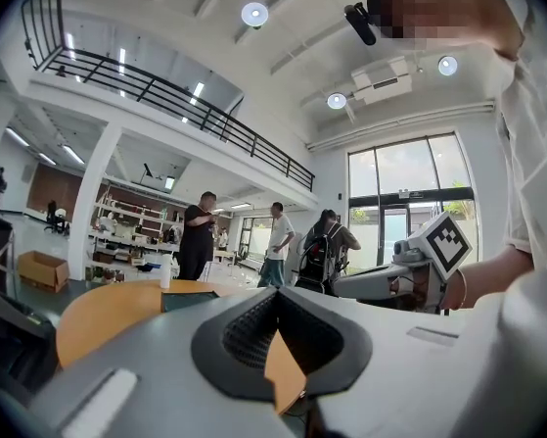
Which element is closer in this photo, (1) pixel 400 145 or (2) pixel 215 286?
(2) pixel 215 286

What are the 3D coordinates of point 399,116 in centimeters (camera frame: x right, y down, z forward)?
(348.6, -286.8, 279.0)

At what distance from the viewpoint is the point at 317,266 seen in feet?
4.059

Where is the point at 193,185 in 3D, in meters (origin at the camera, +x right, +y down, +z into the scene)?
(-2.348, -0.965, 3.982)

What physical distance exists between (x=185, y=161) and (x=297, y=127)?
11.935ft

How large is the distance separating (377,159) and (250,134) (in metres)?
3.820

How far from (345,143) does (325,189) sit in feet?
5.926

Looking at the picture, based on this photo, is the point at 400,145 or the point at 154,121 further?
the point at 400,145

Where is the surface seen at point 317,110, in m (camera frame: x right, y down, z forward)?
(1.505, -3.789, 4.309)

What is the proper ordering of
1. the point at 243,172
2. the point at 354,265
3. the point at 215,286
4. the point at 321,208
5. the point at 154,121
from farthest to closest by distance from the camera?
the point at 321,208
the point at 354,265
the point at 243,172
the point at 154,121
the point at 215,286

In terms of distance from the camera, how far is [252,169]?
307.7cm

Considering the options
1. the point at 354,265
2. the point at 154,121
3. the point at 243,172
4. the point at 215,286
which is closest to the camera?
the point at 215,286

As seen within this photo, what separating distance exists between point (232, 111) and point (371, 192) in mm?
4777

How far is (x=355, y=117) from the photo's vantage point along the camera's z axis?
389.4 cm

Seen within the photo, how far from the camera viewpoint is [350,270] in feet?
12.420

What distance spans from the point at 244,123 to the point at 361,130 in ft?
11.258

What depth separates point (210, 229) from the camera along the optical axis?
183.1cm

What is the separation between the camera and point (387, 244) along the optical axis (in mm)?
3285

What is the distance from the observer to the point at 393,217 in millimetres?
3283

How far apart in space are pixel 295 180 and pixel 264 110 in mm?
2313

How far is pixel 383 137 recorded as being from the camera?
3445 millimetres

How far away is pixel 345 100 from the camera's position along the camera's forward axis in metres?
3.002

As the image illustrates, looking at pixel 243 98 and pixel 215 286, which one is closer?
pixel 215 286
